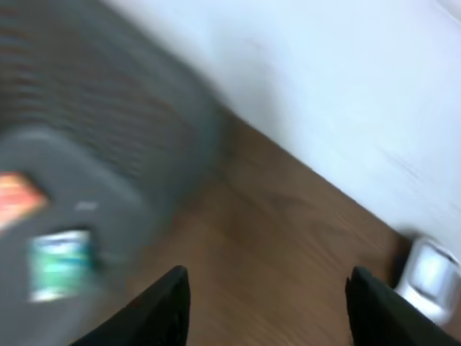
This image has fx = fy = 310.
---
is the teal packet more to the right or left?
Left.
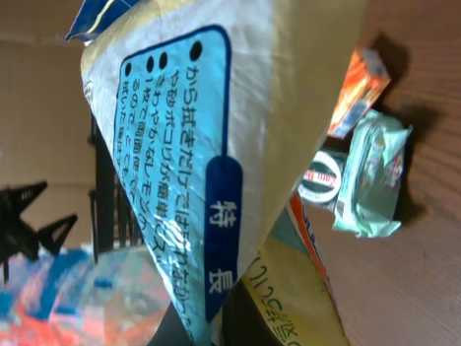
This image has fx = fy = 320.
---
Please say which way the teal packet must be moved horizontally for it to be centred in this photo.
Left.
